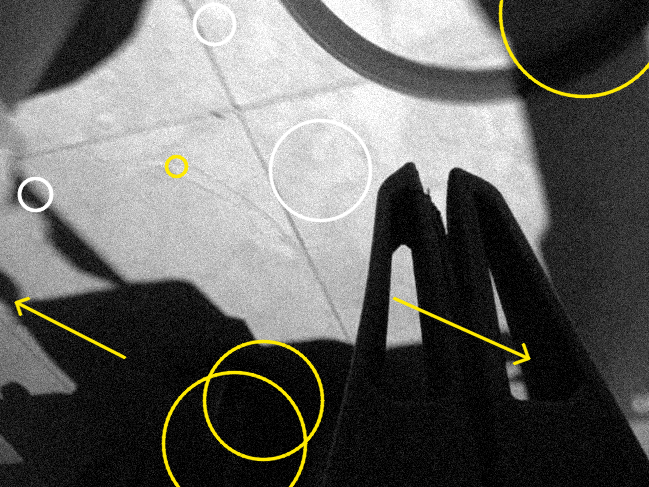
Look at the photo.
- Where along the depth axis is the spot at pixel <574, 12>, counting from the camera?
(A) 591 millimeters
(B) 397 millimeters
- (B) 397 millimeters
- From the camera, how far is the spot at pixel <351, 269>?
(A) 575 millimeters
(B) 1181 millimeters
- (A) 575 millimeters
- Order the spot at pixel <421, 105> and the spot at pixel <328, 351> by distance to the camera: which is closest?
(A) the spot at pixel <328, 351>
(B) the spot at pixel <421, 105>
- (B) the spot at pixel <421, 105>
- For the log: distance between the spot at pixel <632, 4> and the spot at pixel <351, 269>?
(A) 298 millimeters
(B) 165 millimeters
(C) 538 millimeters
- (A) 298 millimeters
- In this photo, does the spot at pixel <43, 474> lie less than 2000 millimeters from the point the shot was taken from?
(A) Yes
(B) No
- (A) Yes
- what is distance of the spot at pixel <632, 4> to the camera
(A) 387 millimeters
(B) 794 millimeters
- (A) 387 millimeters
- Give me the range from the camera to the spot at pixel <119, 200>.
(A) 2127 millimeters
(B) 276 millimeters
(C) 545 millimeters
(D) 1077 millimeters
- (C) 545 millimeters
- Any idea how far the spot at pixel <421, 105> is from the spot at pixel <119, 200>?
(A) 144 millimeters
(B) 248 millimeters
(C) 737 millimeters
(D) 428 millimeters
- (B) 248 millimeters
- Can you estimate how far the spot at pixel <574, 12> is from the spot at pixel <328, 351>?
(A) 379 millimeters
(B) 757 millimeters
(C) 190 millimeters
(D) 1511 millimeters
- (A) 379 millimeters
